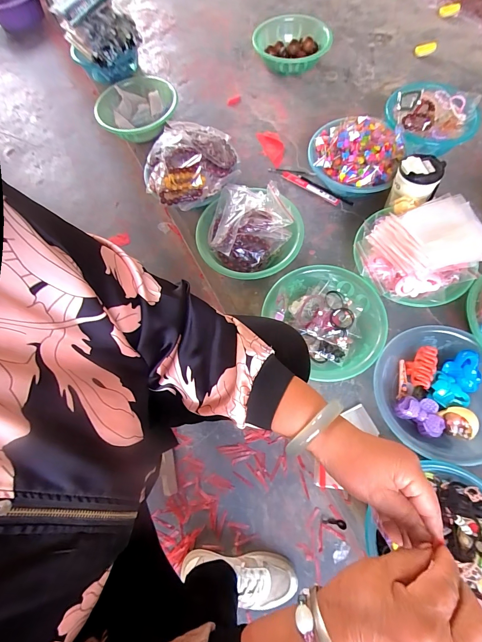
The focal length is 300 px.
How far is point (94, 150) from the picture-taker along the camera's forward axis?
1.283 metres

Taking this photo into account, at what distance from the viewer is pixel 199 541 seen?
0.687 m

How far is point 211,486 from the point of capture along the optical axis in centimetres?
72.3

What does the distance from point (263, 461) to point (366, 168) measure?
2.421 feet

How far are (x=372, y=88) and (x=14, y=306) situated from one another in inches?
46.56

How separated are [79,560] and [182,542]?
58.6cm

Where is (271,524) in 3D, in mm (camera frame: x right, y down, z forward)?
(70, 471, 686)

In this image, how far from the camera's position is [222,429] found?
0.777 metres

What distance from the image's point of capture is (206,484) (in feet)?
2.383

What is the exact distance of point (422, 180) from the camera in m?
0.627

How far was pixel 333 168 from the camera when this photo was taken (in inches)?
29.16

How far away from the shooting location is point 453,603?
0.195 m

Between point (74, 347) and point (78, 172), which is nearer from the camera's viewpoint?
point (74, 347)

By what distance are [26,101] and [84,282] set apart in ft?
5.956

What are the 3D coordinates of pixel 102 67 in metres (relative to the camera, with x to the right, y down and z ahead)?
(-0.459, -0.844, 1.045)

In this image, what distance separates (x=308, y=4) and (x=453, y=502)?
1.699 meters

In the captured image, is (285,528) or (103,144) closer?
(285,528)

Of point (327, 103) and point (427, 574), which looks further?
point (327, 103)

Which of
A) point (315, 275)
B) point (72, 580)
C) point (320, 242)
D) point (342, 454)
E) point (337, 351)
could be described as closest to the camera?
point (72, 580)

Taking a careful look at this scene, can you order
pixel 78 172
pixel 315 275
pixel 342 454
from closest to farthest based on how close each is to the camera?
pixel 342 454
pixel 315 275
pixel 78 172

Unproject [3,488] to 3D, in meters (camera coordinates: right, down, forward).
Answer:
(-0.148, 0.105, 0.188)

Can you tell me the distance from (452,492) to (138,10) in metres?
2.042

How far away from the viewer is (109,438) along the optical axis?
256 mm
